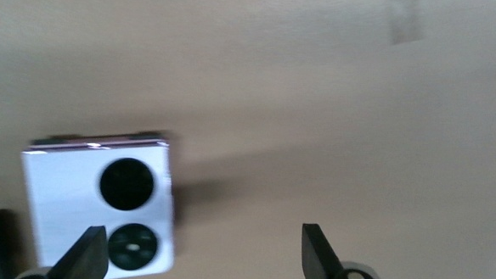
Still short of the small lavender phone at (x=96, y=204) after the jaws advance 0.01 metres straight ahead? Answer in JSON. -> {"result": true}
Before grasping the small lavender phone at (x=96, y=204), what lateral and vertical alignment move is needed (metres)? No need to be exact. Answer in JSON. Positive means left and down. -> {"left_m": 0.06, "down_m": -0.01}
